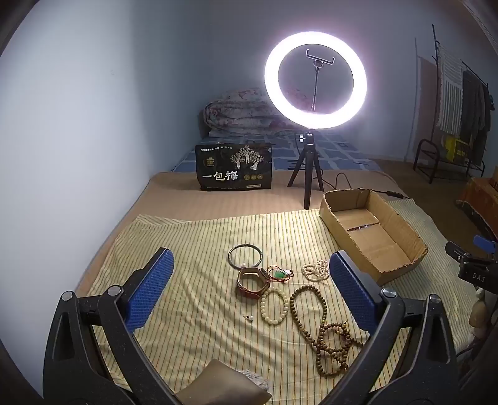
Pushing the black snack bag @ (235, 167) to the striped cloth @ (193, 249) moves it, in depth from the camera, closer
The striped cloth @ (193, 249) is the target; the vertical direction the small earring needs to travel in the image is up.
In camera directions, the black snack bag @ (235, 167) must be moved to the small earring @ (248, 318) by 41 mm right, 285 mm down and 317 mm back.
To get the brown watch @ (253, 283) to the position of the black snack bag @ (235, 167), move it in camera terms 49 mm left, 246 mm up and 256 mm forward.
